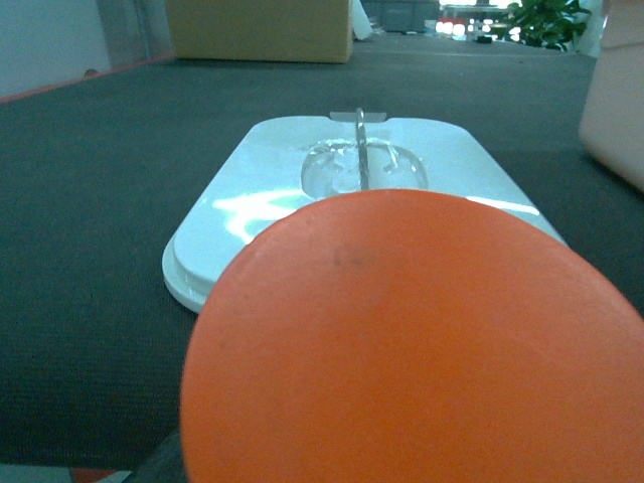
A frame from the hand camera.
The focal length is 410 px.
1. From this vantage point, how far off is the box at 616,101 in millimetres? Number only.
337
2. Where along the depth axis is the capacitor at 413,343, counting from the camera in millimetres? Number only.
61
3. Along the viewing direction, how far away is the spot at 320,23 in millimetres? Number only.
1010
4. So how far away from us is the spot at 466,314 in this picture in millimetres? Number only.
65
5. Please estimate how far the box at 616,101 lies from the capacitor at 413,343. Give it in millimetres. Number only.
382
